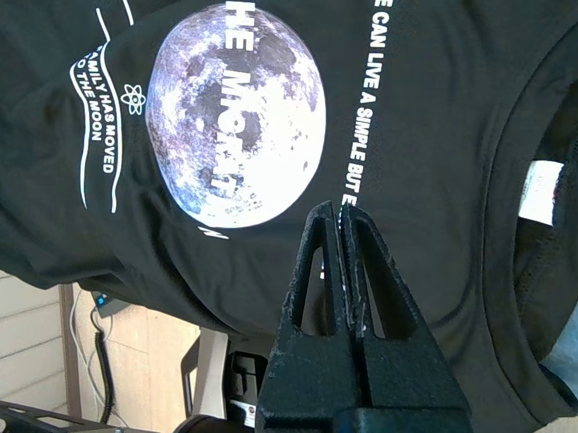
**What's the distance from my viewpoint to pixel x=430, y=196 in cm?**
About 20.0cm.

**Between pixel x=74, y=67 and the white collar label at x=541, y=192, how far is it in cm?**
Best guess: 31.8cm.

**Quick one: depth of pixel x=465, y=127 in cm?**
I'd estimate 18.6cm.

**How much distance separates the camera from the white collar label at x=541, y=192 in cm?**
I'd estimate 16.6cm.

**Give me the range from the camera to pixel x=560, y=395. Use cm.**
Somewhere near 17.8cm.

